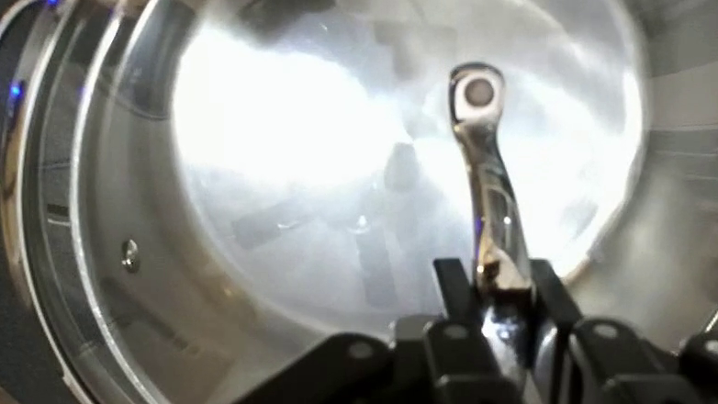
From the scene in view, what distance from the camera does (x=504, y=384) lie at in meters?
0.10

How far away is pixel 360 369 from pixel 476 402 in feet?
0.08

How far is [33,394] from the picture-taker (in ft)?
1.20

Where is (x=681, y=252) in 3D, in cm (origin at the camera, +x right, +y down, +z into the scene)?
(11.2, 1.7, 23.0)

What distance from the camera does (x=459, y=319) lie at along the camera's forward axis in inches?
5.20

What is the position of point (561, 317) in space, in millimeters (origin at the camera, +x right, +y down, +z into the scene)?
(41, 24, 136)

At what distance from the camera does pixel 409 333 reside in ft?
0.45

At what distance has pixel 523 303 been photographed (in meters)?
0.15

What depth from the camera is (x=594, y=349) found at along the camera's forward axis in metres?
0.12

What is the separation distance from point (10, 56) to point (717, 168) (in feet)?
0.94

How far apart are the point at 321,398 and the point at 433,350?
2.6 cm

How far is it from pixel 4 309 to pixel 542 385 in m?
0.30

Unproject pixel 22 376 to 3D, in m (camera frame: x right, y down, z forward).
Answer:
(-0.181, 0.095, 0.363)

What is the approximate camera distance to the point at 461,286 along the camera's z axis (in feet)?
0.49

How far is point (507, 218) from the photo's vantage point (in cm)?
16.1

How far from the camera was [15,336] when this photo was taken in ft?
1.16
